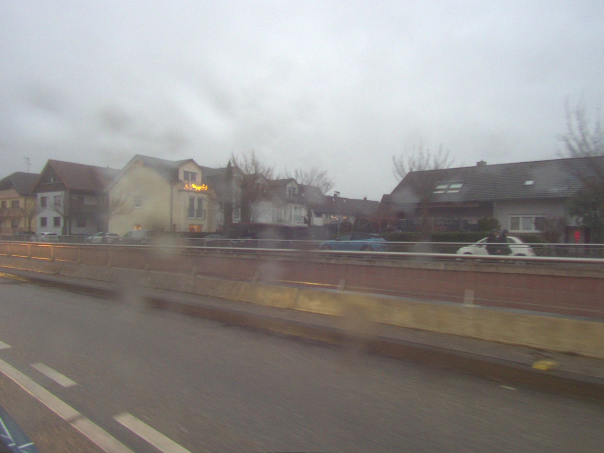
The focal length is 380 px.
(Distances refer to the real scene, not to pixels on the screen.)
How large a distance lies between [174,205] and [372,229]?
19.9 metres

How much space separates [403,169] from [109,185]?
119ft

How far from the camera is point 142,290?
9231 millimetres

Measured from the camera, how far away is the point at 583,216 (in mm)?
28739

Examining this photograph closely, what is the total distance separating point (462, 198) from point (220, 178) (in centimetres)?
2322

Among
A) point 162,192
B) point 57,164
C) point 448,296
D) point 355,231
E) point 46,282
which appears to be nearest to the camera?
point 46,282

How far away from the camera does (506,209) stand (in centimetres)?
3097

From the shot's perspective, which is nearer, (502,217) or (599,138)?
(599,138)

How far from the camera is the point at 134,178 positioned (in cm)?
4034

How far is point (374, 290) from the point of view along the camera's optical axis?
1495 cm

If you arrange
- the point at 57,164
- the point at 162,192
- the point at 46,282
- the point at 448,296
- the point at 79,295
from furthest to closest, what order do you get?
the point at 57,164 > the point at 162,192 > the point at 448,296 > the point at 46,282 > the point at 79,295

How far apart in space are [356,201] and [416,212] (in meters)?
42.5

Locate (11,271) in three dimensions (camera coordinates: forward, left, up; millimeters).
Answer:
(13629, 10698, -1631)

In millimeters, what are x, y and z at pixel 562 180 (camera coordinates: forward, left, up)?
(29923, -20347, 3481)

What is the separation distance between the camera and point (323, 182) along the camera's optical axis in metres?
20.5

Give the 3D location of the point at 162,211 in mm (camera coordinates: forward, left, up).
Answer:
(37985, 14208, 1518)

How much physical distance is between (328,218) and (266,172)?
31.7 meters

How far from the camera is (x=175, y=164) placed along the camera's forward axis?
40872 mm

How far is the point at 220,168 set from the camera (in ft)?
128

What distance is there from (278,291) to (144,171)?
28062 mm

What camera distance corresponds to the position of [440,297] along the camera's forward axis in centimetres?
1338

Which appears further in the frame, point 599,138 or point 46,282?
point 599,138

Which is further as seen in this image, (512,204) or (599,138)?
(512,204)
